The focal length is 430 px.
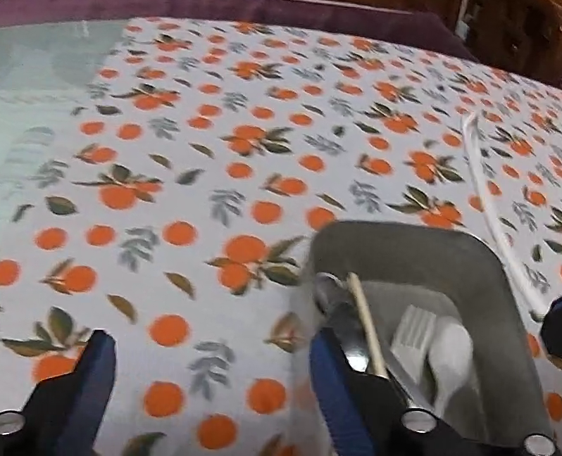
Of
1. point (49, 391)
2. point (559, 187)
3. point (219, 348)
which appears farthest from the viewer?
point (559, 187)

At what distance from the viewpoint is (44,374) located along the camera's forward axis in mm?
199

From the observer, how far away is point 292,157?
1.193ft

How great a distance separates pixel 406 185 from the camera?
363mm

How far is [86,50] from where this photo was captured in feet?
1.54

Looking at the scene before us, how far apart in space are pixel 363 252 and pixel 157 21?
0.48 meters

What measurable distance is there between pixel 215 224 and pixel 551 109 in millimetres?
589

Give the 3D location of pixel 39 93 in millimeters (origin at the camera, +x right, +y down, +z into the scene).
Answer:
(-252, -146, 392)

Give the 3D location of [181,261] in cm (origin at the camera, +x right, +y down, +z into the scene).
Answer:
(-6.3, 2.1, 27.0)

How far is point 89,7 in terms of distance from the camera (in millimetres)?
888

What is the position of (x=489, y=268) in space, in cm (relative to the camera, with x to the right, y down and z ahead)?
(12.9, 2.4, 24.4)

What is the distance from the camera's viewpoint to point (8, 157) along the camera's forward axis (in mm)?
319

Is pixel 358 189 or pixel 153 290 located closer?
pixel 153 290

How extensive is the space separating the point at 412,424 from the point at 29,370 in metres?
0.21

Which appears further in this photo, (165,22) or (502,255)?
(165,22)

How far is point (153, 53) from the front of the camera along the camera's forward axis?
0.47 m

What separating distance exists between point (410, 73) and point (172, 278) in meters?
0.44

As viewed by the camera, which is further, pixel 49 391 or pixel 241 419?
pixel 241 419

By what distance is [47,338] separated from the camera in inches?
8.44

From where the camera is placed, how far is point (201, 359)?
22.6cm

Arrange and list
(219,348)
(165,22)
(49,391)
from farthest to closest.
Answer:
(165,22), (219,348), (49,391)

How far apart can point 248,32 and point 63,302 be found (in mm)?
457

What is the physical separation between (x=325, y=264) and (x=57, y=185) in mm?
207
